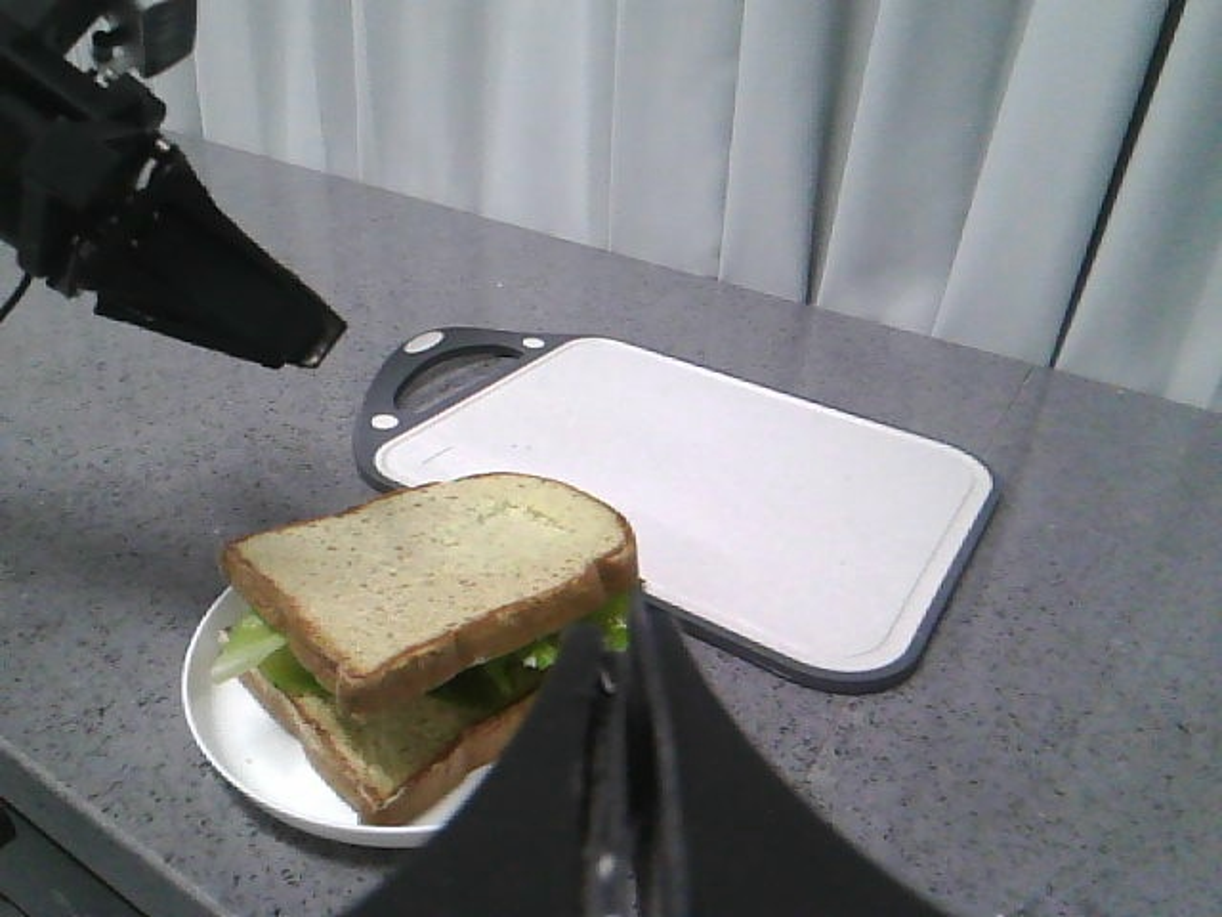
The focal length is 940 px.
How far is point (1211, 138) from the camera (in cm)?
60.8
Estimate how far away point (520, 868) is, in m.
0.07
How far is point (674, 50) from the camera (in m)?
0.77
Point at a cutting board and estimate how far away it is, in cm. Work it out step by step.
Position in the image: (808, 530)
Edges: (366, 394), (950, 588)
Apparent span = √((950 − 366)² + (588 − 394)²) = 615 px
Physical span ≈ 35.3 cm
Depth = focal length × physical span / apparent span = 940 × 35.3 / 615 = 54.0 cm
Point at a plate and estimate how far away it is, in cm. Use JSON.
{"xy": [252, 753], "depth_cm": 34.9}
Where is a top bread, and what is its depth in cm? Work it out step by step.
Position in the image: (392, 593)
Edges: (282, 633), (629, 526)
Apparent span = √((629 − 282)² + (633 − 526)²) = 363 px
Physical span ≈ 13.8 cm
Depth = focal length × physical span / apparent span = 940 × 13.8 / 363 = 35.7 cm
